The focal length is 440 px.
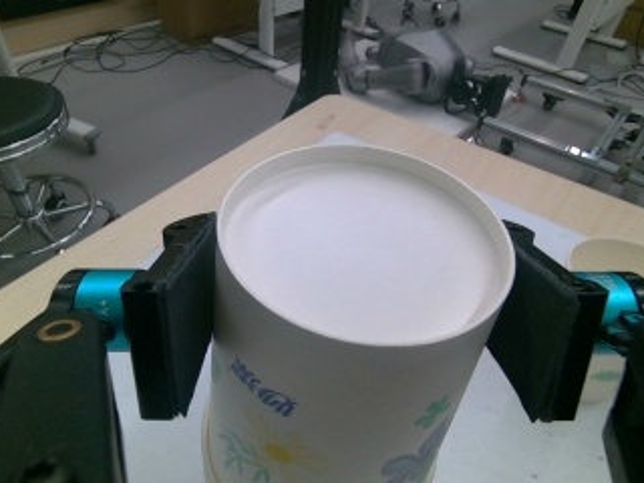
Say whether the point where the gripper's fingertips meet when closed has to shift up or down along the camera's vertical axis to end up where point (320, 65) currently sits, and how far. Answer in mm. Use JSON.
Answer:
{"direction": "up", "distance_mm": 492}

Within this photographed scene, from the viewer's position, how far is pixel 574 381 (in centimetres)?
7.5

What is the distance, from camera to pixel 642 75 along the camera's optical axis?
92.17 inches

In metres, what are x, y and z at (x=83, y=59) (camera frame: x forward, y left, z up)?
(2.005, 1.127, 0.861)

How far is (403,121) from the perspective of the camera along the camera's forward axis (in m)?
0.54

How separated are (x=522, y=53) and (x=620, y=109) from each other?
0.81 metres

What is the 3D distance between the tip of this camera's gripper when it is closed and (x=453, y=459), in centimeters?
17.9

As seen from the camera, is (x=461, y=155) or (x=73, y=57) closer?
(x=461, y=155)

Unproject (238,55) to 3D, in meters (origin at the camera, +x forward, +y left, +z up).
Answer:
(2.157, 0.418, 0.928)

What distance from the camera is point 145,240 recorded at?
355mm

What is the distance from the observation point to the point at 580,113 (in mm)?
1987

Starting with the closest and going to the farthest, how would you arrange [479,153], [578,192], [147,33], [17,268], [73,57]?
[578,192] → [479,153] → [17,268] → [73,57] → [147,33]

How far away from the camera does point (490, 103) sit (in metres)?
1.70

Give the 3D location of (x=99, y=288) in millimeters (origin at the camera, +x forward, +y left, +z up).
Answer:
(76, 40, -8)

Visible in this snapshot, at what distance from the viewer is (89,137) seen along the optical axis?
1.44 metres

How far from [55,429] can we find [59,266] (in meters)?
0.33

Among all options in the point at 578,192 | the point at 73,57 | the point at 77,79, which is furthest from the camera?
the point at 73,57

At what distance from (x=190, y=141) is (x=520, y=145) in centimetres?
127.5

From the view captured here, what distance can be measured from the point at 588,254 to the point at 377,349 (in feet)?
0.78

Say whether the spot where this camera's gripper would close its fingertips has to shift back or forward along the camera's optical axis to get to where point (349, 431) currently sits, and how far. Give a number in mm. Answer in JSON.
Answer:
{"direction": "back", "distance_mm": 44}

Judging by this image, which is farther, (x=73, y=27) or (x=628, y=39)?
(x=628, y=39)

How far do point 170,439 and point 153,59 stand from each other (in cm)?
220.8

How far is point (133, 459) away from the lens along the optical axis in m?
0.22

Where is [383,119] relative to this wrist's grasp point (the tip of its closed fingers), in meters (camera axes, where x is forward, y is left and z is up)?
(0.426, -0.070, 0.157)

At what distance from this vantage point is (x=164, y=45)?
219.4 cm

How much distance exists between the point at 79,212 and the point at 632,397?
4.479 feet

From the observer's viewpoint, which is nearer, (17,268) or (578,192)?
(578,192)
